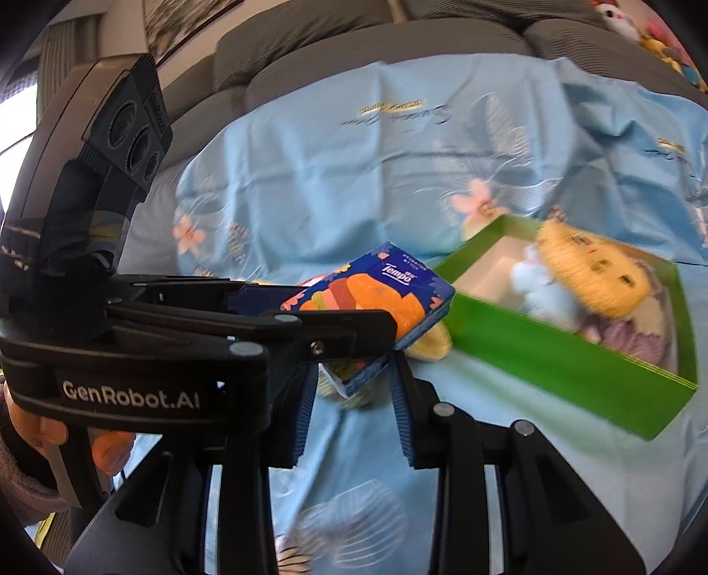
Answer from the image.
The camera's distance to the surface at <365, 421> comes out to 21 centimeters.
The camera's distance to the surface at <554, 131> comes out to 25 centimeters.
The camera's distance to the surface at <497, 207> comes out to 33 centimeters.
